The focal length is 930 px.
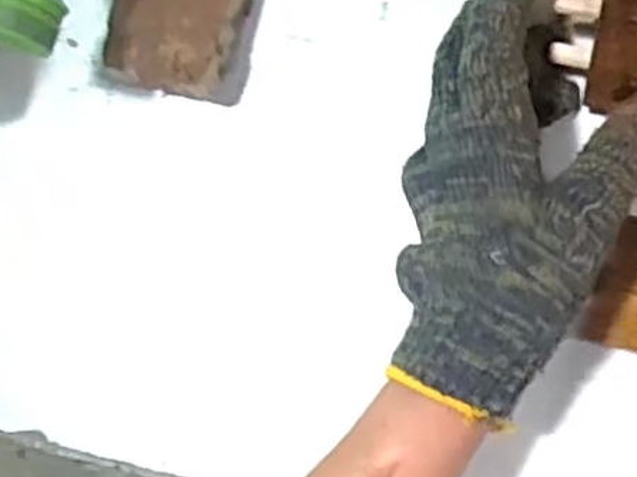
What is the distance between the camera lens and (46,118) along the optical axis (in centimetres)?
45.3

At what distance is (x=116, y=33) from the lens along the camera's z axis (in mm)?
426

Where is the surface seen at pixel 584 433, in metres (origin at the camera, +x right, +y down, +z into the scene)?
(0.112, 0.082, 0.377)

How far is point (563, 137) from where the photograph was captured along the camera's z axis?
0.384 m

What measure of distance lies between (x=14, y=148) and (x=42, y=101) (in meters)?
0.024

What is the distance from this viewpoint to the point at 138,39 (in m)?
0.419

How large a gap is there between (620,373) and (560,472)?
0.161 feet

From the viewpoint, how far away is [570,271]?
0.315m

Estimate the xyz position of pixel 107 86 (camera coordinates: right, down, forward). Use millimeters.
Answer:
(-92, -67, 446)

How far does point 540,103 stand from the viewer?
1.243 ft

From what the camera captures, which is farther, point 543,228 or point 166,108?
point 166,108

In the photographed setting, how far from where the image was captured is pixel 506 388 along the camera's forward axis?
0.322 m

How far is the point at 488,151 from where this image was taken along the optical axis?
327mm

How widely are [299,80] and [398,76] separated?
45mm

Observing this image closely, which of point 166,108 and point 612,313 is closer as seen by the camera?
point 612,313

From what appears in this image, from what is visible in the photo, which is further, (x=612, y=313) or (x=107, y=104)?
(x=107, y=104)

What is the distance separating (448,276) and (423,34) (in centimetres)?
13.3

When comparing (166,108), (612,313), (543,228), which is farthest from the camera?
(166,108)

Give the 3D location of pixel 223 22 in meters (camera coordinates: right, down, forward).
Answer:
(-0.038, -0.090, 0.413)

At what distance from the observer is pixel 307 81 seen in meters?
0.431

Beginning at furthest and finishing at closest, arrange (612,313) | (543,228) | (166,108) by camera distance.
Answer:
(166,108) → (612,313) → (543,228)

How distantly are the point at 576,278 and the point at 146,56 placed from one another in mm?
208

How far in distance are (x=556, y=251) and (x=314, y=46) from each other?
164mm
